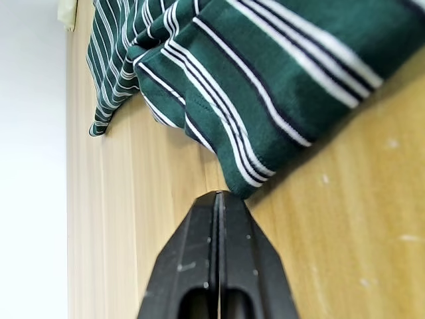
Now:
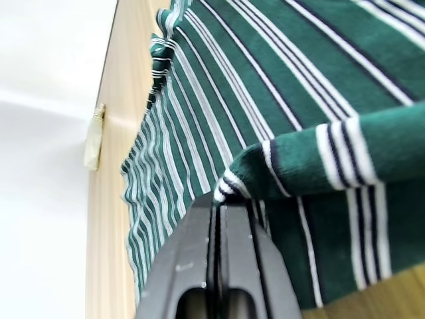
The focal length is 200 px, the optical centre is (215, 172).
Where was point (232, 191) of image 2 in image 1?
moved
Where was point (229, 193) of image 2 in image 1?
moved
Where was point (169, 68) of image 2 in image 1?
out of view
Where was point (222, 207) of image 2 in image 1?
on the gripper
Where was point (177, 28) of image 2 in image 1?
out of view
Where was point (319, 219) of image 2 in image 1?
moved
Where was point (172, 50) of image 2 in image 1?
out of view
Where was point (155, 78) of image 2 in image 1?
out of view
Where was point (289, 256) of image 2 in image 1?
moved
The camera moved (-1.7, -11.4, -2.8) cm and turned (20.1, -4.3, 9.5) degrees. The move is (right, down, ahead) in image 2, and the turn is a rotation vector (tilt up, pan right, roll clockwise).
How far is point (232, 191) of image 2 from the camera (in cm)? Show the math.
Match in image 1: it moved, so can't triangulate
Depth ~ 7.6 cm
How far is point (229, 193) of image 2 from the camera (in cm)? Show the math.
Match in image 1: it moved, so can't triangulate
Depth ~ 7.6 cm
